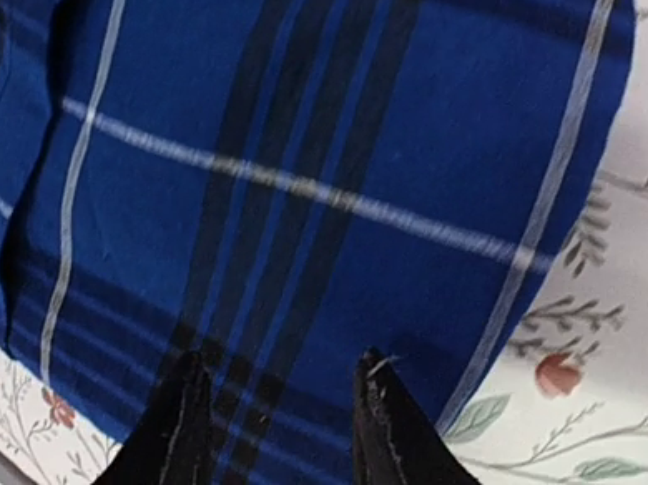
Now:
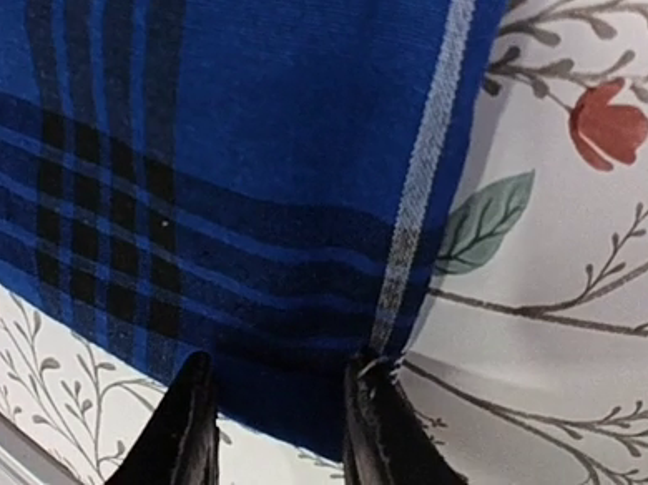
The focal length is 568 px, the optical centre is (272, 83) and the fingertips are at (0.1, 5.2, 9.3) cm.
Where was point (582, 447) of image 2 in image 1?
out of view
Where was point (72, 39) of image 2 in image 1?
[227, 285]
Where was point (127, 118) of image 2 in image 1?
[257, 345]
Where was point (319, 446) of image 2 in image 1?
out of view
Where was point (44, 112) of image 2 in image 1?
[179, 322]
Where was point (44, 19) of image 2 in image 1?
[206, 267]
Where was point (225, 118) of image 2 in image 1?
[334, 361]
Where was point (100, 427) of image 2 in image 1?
out of view
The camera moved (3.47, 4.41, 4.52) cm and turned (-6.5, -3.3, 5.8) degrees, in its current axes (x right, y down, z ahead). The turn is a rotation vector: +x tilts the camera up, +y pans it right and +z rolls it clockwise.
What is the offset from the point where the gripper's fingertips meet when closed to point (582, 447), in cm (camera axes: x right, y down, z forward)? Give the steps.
In image 1: out of view, so can't triangulate
Depth ~ 7.5 cm
Right of the camera ~ 5.5 cm
Down from the camera ~ 6.4 cm
From the fingertips = (right, down, depth) - fingertips = (5.5, 6.4, 7.5) - (0.1, 5.2, 9.3) = (5.4, 1.2, -1.8) cm
Is that point where the fingertips would close? no
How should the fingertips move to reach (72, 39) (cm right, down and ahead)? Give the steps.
In image 1: (227, 285)
Lens distortion: small
Without the rotation = (227, 285) rotated by (6.5, 3.3, -5.8) degrees = (277, 216)
Shift in x = 277 - 72 = 205 px
Pixels from centre = 277 - 272 = 5 px
Depth = (focal length * move right - pixels from centre * move ahead) / shift = (568 * 3.47 - 5 * 4.52) / 205 = (1970.96 - 22.6) / 205 = 1948.36 / 205 = 9.5 cm
Right of the camera ~ -3.5 cm
Down from the camera ~ -0.8 cm
From the fingertips = (right, down, depth) - fingertips = (-3.5, -0.8, 9.5) - (0.1, 5.2, 9.3) = (-3.6, -6.0, 0.2) cm
Is that point where the fingertips would close? no
